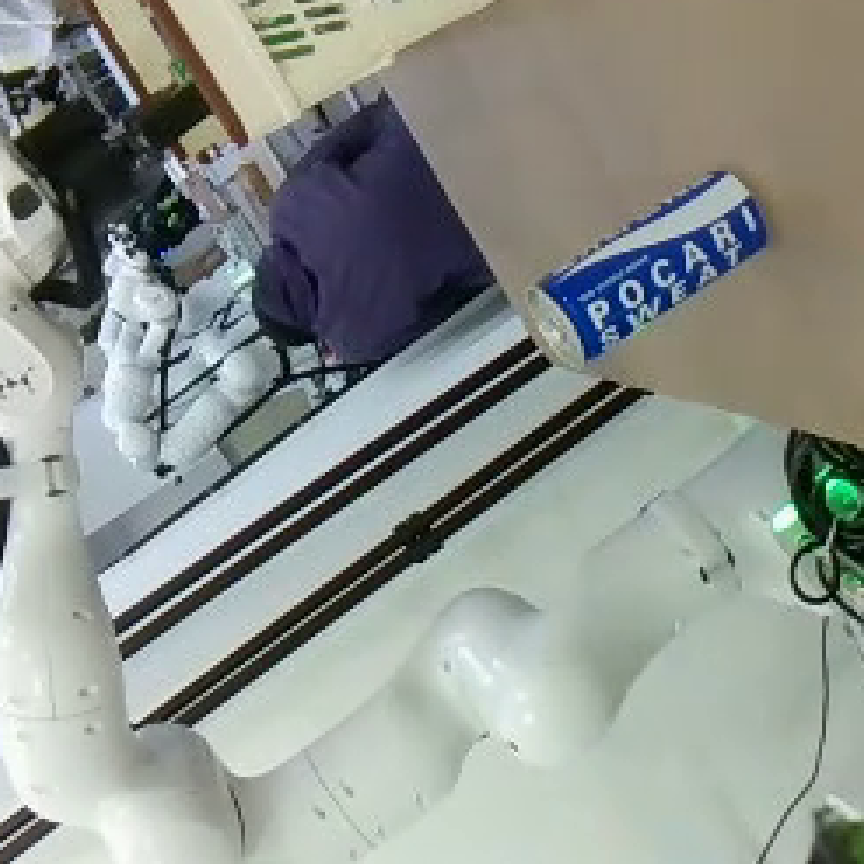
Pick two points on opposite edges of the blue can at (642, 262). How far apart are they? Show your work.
True size ≈ 5.1 cm
Opposite edges: (622, 231), (674, 310)
Size in pixels = √((674 − 622)² + (310 − 231)²) = 95 px
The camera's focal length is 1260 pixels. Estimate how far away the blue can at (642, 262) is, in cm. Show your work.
Distance = focal length × true size ÷ size in pixels = 1260 × 5.1 ÷ 95 = 67.6 cm
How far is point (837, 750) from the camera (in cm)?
142.9
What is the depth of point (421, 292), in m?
2.366
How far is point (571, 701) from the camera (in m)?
1.032
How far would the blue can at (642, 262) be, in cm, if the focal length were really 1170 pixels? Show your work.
Distance = focal length × true size ÷ size in pixels = 1170 × 5.1 ÷ 95 = 62.8 cm
